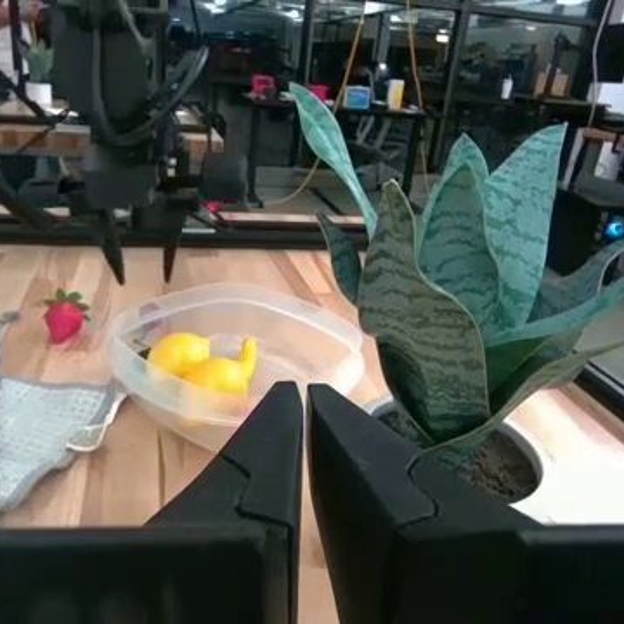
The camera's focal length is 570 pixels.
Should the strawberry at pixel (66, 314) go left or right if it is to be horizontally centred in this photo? Right.
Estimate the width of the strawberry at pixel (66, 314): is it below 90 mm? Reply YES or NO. YES.
